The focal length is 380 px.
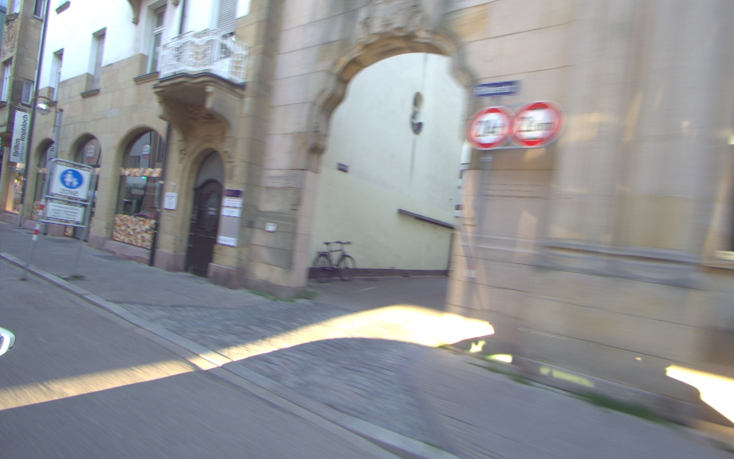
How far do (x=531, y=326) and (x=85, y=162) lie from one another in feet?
55.1

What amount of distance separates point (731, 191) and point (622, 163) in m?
1.06

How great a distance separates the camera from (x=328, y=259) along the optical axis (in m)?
9.94

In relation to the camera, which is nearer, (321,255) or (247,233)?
(247,233)

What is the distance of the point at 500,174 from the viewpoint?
541 cm

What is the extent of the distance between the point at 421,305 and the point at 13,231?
16920mm

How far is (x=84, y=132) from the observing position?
43.4ft

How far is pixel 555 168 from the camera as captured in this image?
4997 millimetres

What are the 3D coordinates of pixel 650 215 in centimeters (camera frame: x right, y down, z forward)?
(298, -25, 399)

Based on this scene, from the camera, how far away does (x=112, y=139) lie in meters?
11.9

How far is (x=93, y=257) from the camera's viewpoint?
35.2 ft

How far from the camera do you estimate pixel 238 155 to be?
8.19m

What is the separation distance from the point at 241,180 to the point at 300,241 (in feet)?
6.21

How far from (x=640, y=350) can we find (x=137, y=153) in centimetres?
1381

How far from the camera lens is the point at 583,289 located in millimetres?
4204

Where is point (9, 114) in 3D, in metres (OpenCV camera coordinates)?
(-15.66, -5.26, 16.45)

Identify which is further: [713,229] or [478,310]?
[478,310]

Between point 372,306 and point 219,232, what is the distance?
3.81 meters

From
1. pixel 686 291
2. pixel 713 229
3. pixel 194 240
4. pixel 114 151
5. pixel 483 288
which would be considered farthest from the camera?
pixel 114 151

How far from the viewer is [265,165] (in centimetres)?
827

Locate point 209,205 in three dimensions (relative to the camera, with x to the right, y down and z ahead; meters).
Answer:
(-4.13, -0.86, 9.79)

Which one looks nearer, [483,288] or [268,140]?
[483,288]

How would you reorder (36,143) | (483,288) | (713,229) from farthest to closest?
(36,143), (483,288), (713,229)
